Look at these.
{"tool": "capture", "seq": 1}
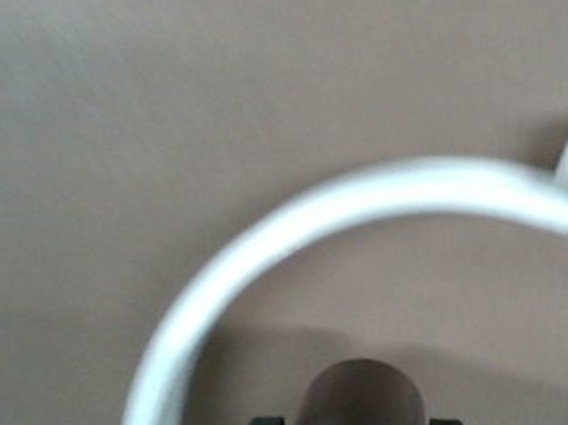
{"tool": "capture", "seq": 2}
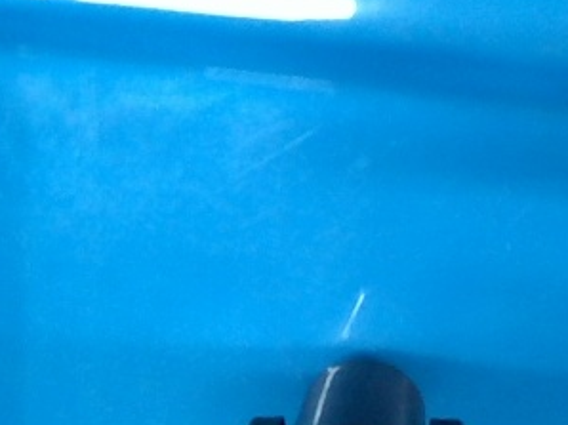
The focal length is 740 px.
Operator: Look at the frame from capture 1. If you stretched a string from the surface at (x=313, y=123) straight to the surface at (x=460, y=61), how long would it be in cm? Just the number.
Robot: 4.0
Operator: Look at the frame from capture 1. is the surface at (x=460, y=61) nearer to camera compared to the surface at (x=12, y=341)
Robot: yes
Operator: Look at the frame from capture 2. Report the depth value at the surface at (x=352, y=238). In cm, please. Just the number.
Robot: 18.0
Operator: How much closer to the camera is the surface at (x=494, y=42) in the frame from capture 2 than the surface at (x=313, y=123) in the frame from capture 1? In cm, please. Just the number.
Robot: 4.7
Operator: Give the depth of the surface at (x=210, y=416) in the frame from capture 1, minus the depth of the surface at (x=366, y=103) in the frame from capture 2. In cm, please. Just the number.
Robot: 2.8
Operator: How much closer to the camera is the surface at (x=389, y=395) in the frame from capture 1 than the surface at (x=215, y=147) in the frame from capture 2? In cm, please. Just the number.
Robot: 2.6
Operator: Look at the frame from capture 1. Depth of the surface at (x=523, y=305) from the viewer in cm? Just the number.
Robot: 18.5
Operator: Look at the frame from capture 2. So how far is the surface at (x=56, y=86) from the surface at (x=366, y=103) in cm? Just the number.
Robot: 7.4
